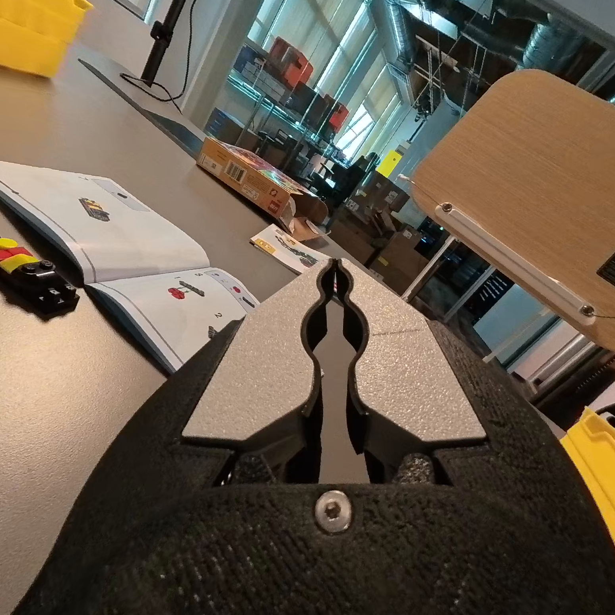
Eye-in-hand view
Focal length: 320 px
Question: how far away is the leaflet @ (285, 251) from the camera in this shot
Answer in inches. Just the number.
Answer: 16.6

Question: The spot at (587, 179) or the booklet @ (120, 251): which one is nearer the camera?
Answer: booklet @ (120, 251)

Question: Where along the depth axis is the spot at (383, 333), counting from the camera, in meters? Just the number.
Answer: 0.090

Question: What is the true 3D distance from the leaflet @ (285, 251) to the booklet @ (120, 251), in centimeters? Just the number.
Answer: 22.3

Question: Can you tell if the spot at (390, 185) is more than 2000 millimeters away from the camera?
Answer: yes

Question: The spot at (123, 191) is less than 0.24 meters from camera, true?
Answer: no

